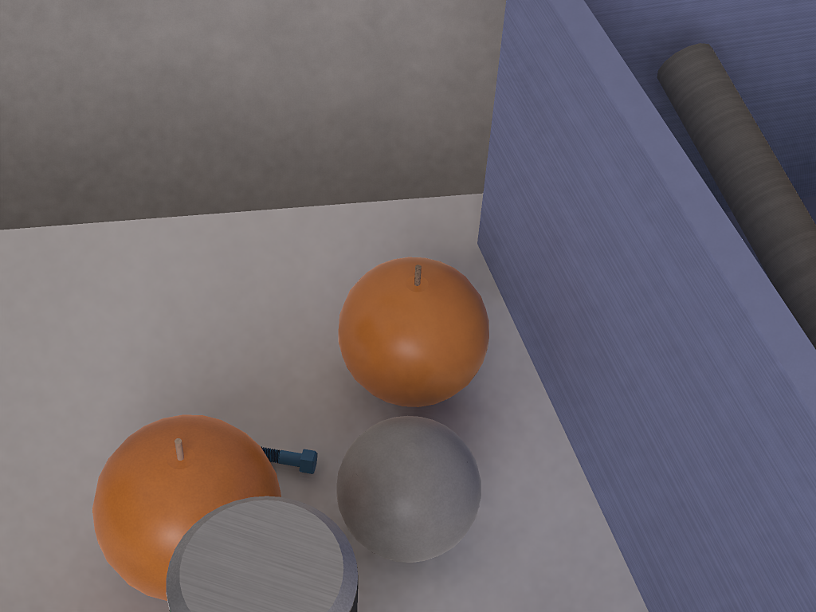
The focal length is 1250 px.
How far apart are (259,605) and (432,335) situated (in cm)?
19.4

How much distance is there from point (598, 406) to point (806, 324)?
0.286ft

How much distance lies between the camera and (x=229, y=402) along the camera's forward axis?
1.810 feet

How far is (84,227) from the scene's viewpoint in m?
0.621

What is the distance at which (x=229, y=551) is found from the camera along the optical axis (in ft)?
1.145

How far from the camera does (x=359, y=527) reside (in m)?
0.474

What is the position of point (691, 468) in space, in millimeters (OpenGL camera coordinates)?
(97, -55, -428)

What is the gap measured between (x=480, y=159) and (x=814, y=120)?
362mm

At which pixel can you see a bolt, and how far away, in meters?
[293, 458], 0.524 meters

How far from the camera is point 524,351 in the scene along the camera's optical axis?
0.579 metres

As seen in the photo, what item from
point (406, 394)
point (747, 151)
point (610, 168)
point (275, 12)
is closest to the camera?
point (610, 168)

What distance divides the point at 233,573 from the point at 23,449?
0.219 meters

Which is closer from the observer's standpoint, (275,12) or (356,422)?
(356,422)

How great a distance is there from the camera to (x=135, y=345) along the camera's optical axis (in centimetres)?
57.1

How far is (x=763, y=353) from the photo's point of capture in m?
0.365

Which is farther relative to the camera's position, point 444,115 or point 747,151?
point 444,115

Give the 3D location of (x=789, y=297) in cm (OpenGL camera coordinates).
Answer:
(14.3, 0.3, -47.1)

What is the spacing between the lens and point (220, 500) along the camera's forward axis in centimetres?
44.7
